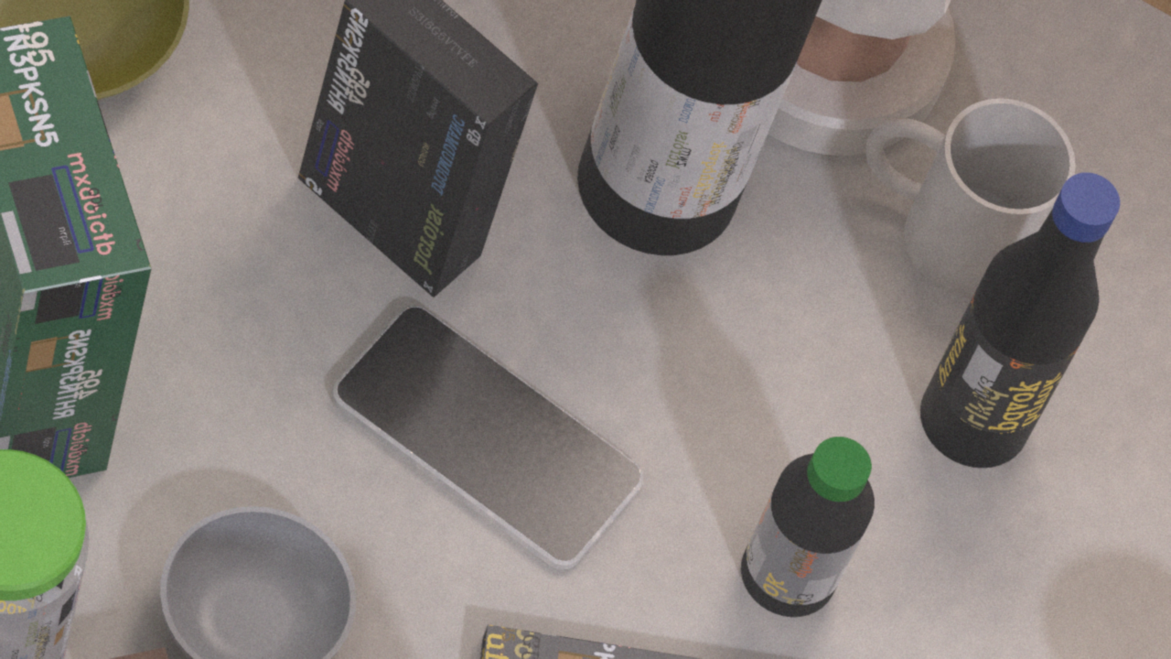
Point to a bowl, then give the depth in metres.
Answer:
(257, 588), 2.602 metres

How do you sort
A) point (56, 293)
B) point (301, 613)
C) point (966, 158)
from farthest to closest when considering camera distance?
1. point (966, 158)
2. point (301, 613)
3. point (56, 293)

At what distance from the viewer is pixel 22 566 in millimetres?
2430

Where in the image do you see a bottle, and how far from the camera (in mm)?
(1020,331), 2598 mm

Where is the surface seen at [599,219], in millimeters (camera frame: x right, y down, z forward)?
(8, -59, 2742)

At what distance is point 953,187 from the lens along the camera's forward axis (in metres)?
2.70

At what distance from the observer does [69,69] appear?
2488 millimetres

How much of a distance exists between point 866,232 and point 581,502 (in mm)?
241

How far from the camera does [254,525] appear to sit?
2.60m

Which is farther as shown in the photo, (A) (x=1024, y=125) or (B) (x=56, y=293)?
(A) (x=1024, y=125)

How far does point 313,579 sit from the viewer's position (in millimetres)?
2604

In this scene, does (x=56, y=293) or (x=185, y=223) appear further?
(x=185, y=223)

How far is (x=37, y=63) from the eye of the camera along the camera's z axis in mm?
2486

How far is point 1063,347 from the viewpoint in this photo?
8.562 ft

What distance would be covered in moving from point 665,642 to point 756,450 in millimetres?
126

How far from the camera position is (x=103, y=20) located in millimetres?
2749

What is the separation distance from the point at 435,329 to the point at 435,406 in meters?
0.05

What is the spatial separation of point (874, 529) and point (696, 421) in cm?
10.9

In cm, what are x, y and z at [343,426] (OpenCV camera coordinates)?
(-12.5, 5.0, 266.1)
